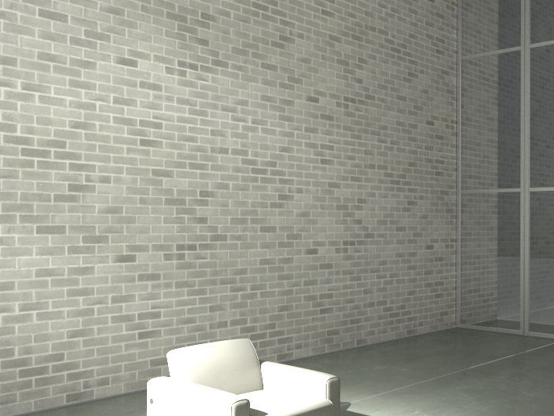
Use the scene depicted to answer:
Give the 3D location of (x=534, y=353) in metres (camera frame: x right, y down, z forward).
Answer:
(3.07, 1.73, 8.07)

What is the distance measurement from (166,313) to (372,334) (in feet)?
10.4

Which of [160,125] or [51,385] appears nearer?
[51,385]

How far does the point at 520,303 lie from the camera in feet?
30.8

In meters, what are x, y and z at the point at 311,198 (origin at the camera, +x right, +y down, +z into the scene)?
(0.40, -0.11, 7.95)

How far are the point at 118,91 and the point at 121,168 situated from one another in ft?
2.21

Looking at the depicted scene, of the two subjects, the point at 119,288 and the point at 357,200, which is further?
the point at 357,200

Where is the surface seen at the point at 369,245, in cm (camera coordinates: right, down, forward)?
(118, 48, 870)

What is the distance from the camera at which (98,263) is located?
607cm

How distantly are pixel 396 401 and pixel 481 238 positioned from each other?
4.56 metres

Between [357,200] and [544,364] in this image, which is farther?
[357,200]

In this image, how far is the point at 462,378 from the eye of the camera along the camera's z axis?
677cm

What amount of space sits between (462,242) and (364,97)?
287 centimetres

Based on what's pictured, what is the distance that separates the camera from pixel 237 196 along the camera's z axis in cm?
718

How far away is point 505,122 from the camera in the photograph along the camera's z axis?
31.5 ft

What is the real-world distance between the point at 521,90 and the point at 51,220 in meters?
6.60

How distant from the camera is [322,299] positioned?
26.4ft

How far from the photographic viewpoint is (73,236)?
592 centimetres

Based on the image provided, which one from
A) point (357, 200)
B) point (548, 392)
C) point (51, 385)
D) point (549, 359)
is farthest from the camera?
point (357, 200)

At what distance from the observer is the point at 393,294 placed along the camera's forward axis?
903 centimetres

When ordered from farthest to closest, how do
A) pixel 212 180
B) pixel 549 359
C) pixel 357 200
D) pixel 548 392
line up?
pixel 357 200 > pixel 549 359 > pixel 212 180 > pixel 548 392

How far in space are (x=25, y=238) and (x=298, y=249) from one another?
123 inches

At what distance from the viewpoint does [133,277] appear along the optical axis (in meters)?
6.30
